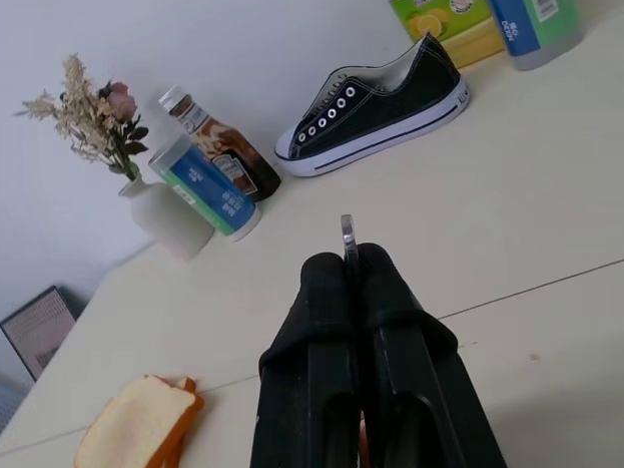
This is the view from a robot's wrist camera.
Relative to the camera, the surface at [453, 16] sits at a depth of forty-two centimetres.
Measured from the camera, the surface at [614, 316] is nineteen centimetres away.
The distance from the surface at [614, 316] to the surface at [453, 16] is thirty-five centimetres.
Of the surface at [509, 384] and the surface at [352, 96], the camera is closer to the surface at [509, 384].
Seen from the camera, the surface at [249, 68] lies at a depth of fifty-seven centimetres.
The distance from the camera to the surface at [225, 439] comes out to thirty centimetres.
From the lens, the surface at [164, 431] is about thirty-one centimetres away.
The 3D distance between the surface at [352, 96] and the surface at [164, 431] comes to thirty-eight centimetres.
